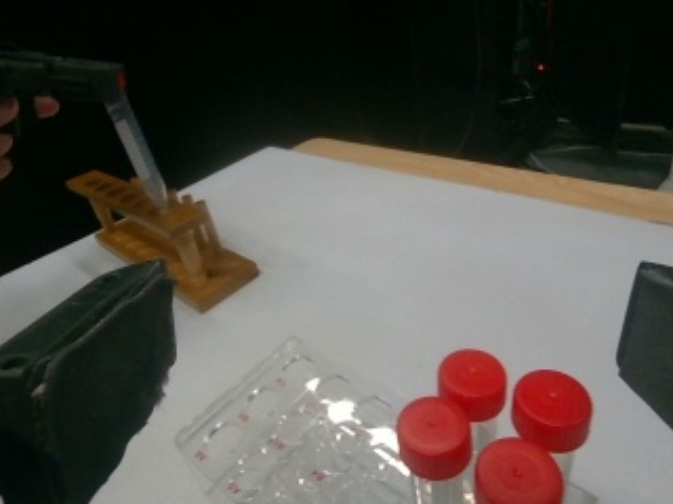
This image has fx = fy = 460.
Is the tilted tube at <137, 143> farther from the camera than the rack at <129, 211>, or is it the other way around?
the rack
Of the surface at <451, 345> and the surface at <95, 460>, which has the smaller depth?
the surface at <95, 460>
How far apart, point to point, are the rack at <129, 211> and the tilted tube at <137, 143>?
approximately 0.078 m
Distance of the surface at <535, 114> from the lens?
approximately 1.915 m
